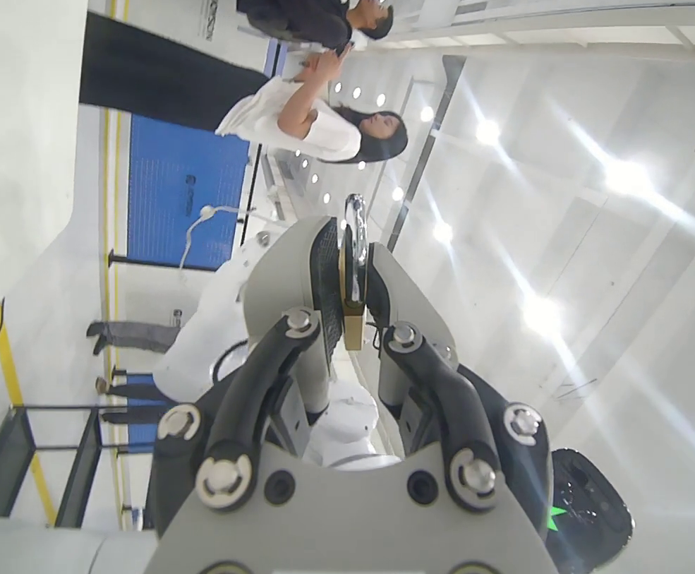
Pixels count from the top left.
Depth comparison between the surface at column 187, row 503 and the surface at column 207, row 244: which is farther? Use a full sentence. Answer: Looking at the surface at column 187, row 503 and the surface at column 207, row 244, the one further back is the surface at column 207, row 244.
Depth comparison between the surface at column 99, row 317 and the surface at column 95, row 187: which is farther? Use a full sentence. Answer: Looking at the surface at column 99, row 317 and the surface at column 95, row 187, the one further back is the surface at column 99, row 317.
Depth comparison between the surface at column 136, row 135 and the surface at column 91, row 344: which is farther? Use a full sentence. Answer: Looking at the surface at column 136, row 135 and the surface at column 91, row 344, the one further back is the surface at column 91, row 344.
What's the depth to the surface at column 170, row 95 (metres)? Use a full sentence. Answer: From the viewpoint of this photo, the surface at column 170, row 95 is 1.12 m away.
